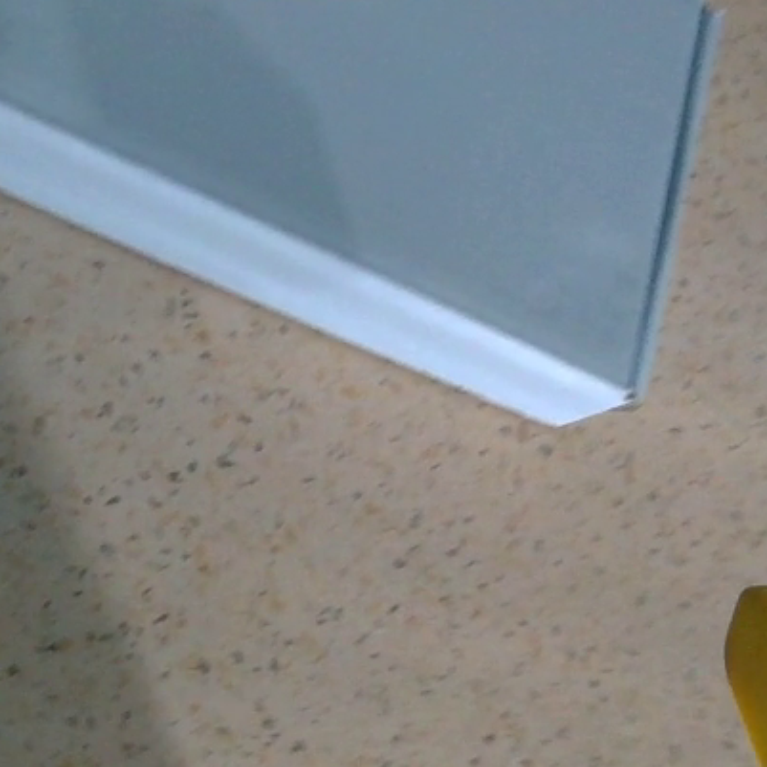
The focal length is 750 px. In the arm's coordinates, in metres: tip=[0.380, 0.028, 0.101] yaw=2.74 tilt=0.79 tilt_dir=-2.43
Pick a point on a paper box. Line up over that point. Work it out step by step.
Paper box: pixel (305, 106)
Spot straight below the gripper: (196, 574)
Gap right in the picture ≈ 0.011 m
Gap up in the picture ≈ 0.105 m
Picture right, in the arm's axes = (cos(yaw), sin(yaw)) = (cos(2.74), sin(2.74)) = (-0.920, 0.391)
Picture up, in the arm's axes = (-sin(yaw), cos(yaw)) = (-0.391, -0.920)
Move = gap right * picture right + gap up * picture up = 0.011 * (-0.920, 0.391) + 0.105 * (-0.391, -0.920) = (-0.051, -0.092) m
Goal = tip + move = (0.380, 0.028) + (-0.051, -0.092) = (0.329, -0.064) m
Distance to move = sqrt((-0.051)^2 + (-0.092)^2) = 0.105 m
Lined up before the move (within 0.02 m)? 0.105 >= 0.02, so no
